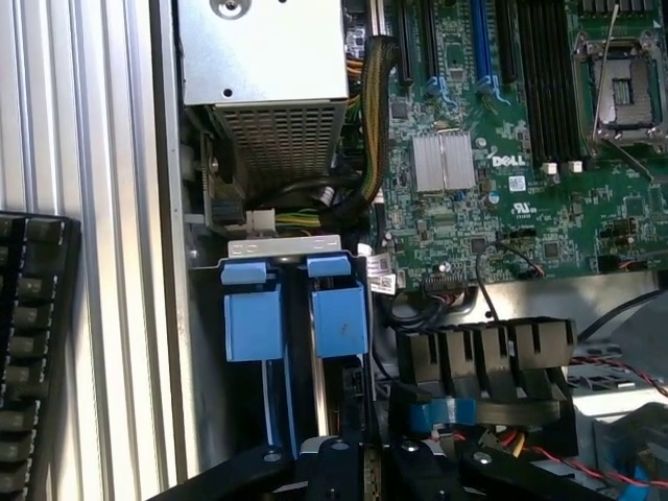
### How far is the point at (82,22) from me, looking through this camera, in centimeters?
31.3cm

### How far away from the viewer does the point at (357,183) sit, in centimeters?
23.2cm

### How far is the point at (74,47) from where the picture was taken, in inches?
12.3in

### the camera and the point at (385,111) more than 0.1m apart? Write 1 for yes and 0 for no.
1

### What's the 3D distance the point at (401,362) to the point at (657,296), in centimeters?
17.5cm

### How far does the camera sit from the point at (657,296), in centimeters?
26.4cm

